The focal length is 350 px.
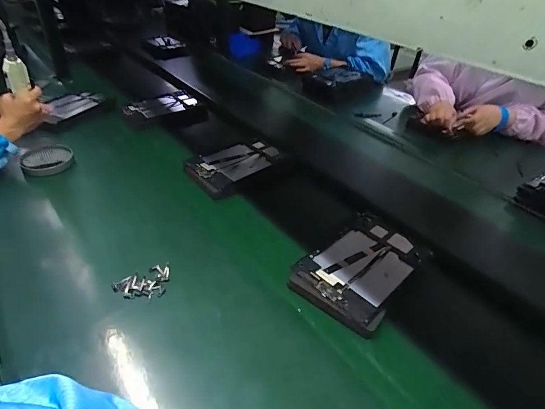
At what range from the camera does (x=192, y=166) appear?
82.8cm

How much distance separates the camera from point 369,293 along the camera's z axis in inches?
23.18

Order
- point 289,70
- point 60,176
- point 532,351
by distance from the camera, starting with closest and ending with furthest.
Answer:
1. point 532,351
2. point 60,176
3. point 289,70

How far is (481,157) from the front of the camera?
3.640ft

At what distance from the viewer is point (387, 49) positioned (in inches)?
54.73

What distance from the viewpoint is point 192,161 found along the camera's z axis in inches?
33.06

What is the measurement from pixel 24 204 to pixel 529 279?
1.154 metres

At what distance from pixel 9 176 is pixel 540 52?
93.3 cm

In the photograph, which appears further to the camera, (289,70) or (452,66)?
(289,70)

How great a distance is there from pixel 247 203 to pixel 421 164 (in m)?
0.654

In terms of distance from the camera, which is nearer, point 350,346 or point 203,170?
point 350,346

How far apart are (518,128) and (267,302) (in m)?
1.001

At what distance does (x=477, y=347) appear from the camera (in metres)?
0.730

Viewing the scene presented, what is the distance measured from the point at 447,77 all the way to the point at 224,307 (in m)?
1.124

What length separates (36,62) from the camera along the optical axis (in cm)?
138.2

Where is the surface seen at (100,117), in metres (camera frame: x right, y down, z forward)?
(-0.522, -0.262, 1.035)

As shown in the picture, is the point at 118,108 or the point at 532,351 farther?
the point at 118,108

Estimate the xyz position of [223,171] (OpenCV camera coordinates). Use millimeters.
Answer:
(-120, -80, 842)

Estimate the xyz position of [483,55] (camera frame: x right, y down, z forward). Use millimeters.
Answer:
(140, -99, 247)

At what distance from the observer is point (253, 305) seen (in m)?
0.582

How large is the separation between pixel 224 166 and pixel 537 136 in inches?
37.84

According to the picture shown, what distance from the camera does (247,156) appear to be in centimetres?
90.2

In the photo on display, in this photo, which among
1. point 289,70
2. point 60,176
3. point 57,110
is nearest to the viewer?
point 60,176
